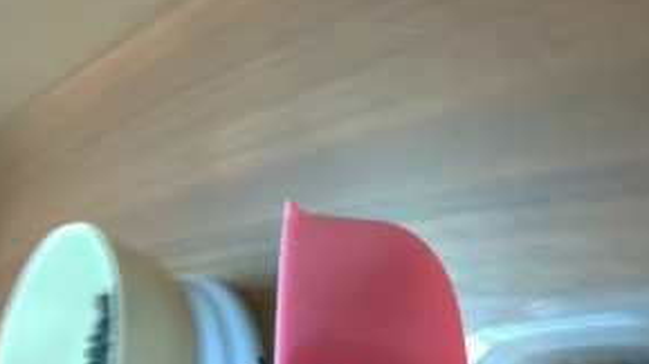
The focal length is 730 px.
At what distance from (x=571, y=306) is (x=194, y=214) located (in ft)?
1.001

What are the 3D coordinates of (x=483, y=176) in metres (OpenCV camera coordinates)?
(0.074, -0.003, 0.342)

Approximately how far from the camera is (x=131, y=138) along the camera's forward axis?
0.643m

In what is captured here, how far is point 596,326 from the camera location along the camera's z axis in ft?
0.922

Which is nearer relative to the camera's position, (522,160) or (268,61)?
(522,160)

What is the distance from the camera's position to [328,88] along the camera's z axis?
1.457ft

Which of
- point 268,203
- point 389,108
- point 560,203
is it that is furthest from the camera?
point 268,203

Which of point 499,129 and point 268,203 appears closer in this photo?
point 499,129

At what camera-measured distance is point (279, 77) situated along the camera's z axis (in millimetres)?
487

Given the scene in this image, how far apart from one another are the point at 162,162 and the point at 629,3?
15.26 inches

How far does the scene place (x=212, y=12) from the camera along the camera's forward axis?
58.4 centimetres

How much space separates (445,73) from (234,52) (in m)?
0.215

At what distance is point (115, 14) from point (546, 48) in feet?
1.492

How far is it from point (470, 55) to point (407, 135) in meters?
0.053

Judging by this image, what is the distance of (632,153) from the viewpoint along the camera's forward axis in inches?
11.41

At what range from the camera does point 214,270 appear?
49.2cm

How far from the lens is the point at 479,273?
1.088 ft

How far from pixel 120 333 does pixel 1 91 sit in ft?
1.989

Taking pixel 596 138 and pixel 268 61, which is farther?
pixel 268 61

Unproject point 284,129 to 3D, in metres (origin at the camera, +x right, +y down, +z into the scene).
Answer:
(-0.026, -0.035, 0.470)

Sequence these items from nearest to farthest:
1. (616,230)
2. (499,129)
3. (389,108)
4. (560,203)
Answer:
(616,230) → (560,203) → (499,129) → (389,108)

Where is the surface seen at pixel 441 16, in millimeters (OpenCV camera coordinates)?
(62, -88, 386)

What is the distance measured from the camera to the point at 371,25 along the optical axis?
1.404 ft
